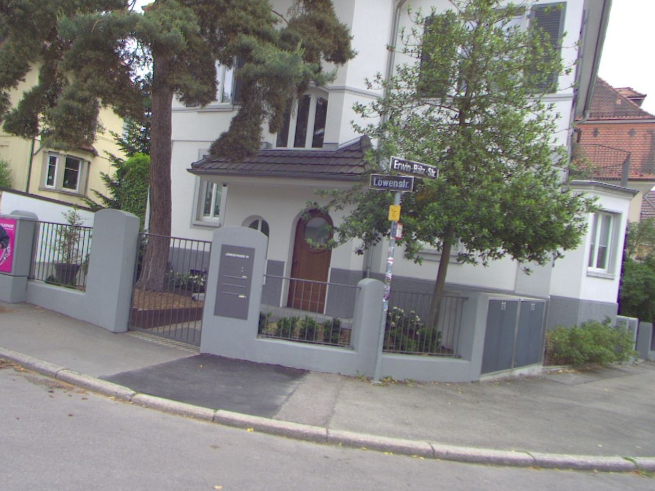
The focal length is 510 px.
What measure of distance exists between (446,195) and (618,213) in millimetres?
10780

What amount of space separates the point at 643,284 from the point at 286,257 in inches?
596

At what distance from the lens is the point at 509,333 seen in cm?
934

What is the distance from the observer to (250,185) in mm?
12070

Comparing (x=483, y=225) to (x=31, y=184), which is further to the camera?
(x=31, y=184)

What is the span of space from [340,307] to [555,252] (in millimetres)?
4477

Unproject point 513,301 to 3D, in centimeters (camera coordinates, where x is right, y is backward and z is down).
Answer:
(316, -929, 94)

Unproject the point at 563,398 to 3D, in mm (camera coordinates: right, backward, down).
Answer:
(3652, -8536, 2320)

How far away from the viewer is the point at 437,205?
24.0 feet

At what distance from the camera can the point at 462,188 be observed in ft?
28.5

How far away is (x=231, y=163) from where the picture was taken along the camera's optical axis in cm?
811

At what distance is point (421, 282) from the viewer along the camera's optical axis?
11.8m

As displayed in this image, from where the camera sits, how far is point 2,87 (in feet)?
29.8

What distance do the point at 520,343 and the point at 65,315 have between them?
7902 millimetres

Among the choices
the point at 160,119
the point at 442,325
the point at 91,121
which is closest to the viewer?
the point at 91,121

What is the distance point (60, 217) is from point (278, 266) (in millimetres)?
11511

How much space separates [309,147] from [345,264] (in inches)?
113

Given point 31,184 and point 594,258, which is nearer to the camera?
point 594,258

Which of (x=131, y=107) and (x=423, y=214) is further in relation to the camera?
(x=423, y=214)

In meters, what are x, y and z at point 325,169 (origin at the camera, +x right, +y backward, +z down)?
(-0.07, -11.03, -1.55)

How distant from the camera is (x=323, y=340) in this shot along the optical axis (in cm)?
805

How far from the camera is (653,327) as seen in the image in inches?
857

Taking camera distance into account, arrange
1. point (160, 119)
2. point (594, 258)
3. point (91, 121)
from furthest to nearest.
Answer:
1. point (594, 258)
2. point (160, 119)
3. point (91, 121)
